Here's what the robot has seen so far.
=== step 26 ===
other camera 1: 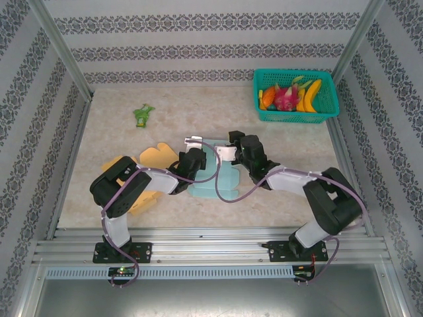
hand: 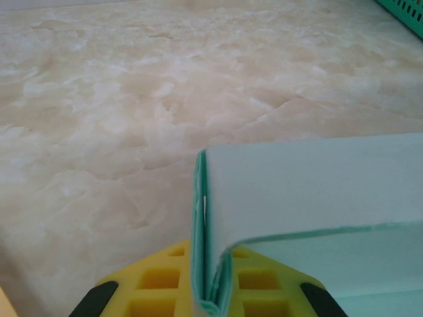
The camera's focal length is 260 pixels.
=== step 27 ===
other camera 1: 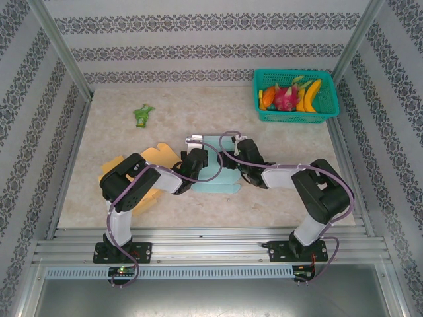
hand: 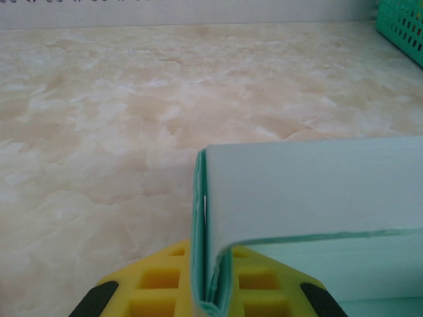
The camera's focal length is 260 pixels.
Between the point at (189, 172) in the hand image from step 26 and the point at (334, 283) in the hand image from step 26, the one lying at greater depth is the point at (189, 172) in the hand image from step 26.
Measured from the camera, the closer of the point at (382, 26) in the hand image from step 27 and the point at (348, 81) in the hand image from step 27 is the point at (348, 81) in the hand image from step 27.
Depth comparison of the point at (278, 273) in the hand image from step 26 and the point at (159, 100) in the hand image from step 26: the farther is the point at (159, 100) in the hand image from step 26.
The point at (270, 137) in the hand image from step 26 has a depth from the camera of 20.8 centimetres.
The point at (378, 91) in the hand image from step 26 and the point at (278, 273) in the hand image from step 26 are 24.4 centimetres apart.
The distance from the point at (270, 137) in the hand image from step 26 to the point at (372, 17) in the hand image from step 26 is 26.8 centimetres.
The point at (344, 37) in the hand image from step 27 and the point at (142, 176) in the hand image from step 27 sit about 35.7 centimetres from each other.
